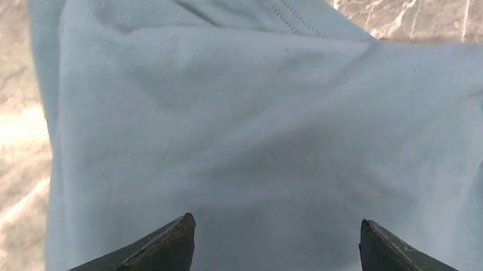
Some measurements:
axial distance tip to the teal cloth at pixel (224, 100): 0.066m.
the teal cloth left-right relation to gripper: Left.
